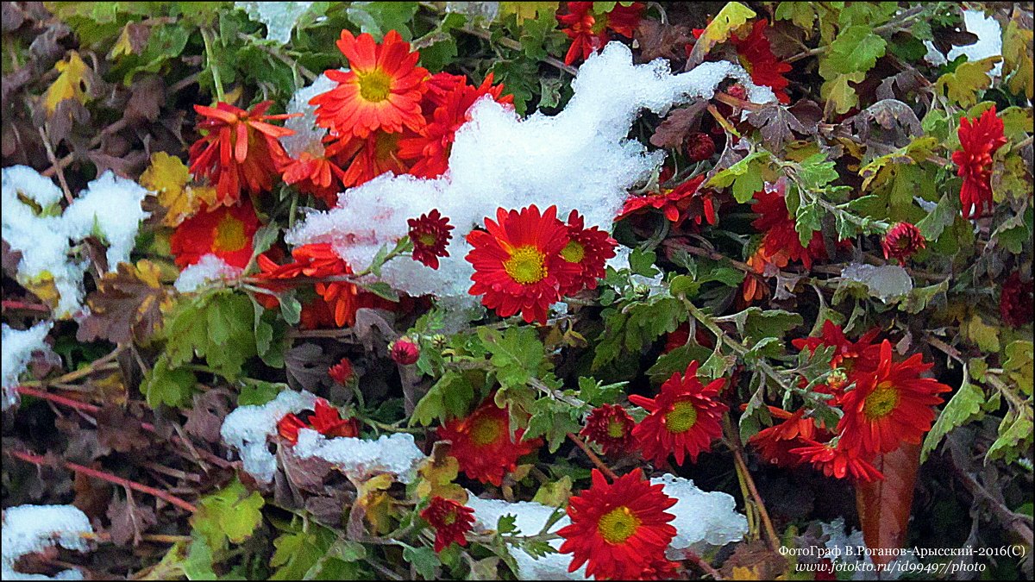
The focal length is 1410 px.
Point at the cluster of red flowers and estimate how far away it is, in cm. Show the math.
Pixel: (863, 409)
Edge pixels: (770, 461), (930, 364)
Size in the image = √((930 - 770)² + (461 - 364)²) = 187 px
True size ≈ 7.9 cm
Distance = focal length · true size / size in the image = 1410 · 7.9 / 187 = 59.6 cm
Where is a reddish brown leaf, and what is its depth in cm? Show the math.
Pixel: (888, 499)
Edge pixels: (874, 560), (902, 443)
Size in the image = √((902 - 874)² + (560 - 443)²) = 120 px
True size ≈ 5.5 cm
Distance = focal length · true size / size in the image = 1410 · 5.5 / 120 = 64.6 cm
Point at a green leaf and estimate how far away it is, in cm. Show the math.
Pixel: (954, 415)
Edge pixels: (920, 461), (977, 386)
Size in the image = √((977 - 920)² + (461 - 386)²) = 94 px
True size ≈ 4.1 cm
Distance = focal length · true size / size in the image = 1410 · 4.1 / 94 = 61.5 cm
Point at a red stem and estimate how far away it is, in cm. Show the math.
Pixel: (107, 478)
Edge pixels: (9, 451), (196, 506)
Size in the image = √((196 - 9)² + (506 - 451)²) = 195 px
True size ≈ 9.3 cm
Distance = focal length · true size / size in the image = 1410 · 9.3 / 195 = 67.2 cm
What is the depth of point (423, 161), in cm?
62.6
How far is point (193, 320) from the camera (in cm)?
63.8
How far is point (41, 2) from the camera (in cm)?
70.2
